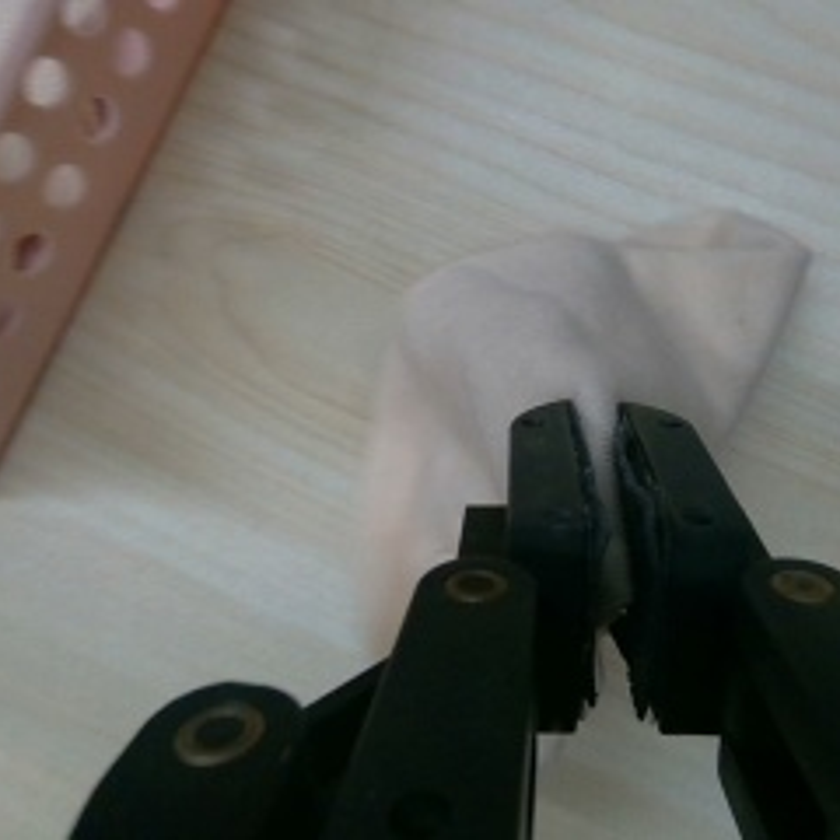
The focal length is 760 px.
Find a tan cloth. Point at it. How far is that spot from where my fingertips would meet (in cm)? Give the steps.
Where the fingertips would meet: at (586, 478), depth ~ 11.2 cm
Tan cloth: at (582, 320), depth ~ 14.5 cm
Forward = object depth - fingertip depth = 14.5 - 11.2 = 3.3 cm
Right of the fingertips ~ 0.2 cm
Down from the fingertips ~ -2.8 cm
Total distance = sqrt(forward**2 + right**2 + down**2) = sqrt(3.3**2 + 0.2**2 + (-2.8)**2) = 4.3 cm
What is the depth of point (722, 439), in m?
0.158
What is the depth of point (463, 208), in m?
0.170
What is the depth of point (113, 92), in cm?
15.1
